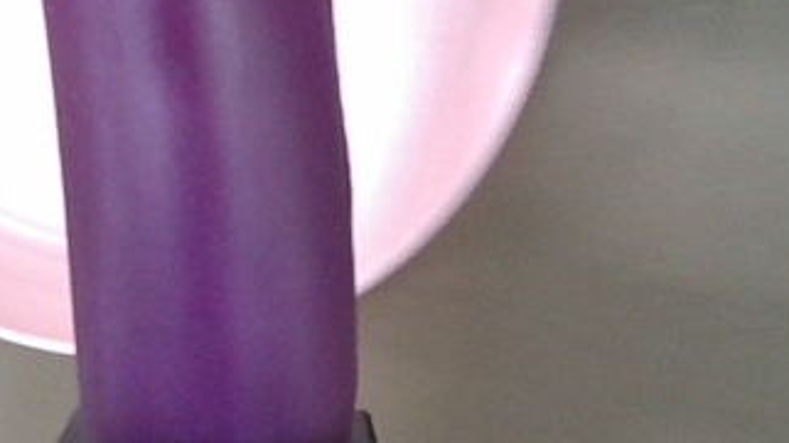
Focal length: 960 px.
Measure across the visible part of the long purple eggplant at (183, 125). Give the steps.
Actual size ≈ 3.3 cm
Edges: (61, 133), (340, 116)
Apparent size = √((340 - 61)² + (133 - 116)²) = 280 px
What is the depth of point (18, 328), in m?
0.229
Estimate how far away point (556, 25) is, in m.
0.212
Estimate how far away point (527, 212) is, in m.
0.225
